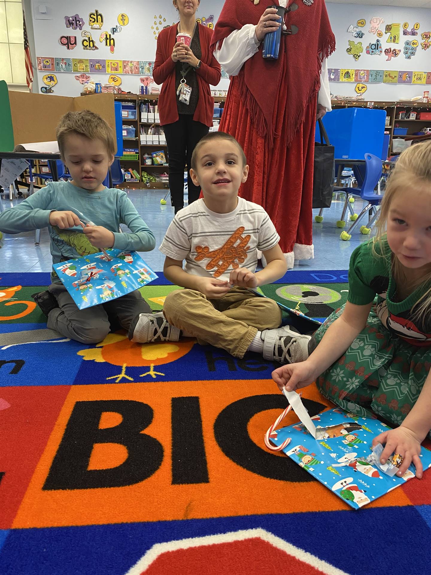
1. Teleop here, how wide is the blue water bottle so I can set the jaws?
roughly 0.07 metres
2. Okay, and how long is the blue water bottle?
Around 0.23 metres long.
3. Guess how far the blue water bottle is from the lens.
2.30 metres or so.
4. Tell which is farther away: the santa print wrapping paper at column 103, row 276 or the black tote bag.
The black tote bag is further away.
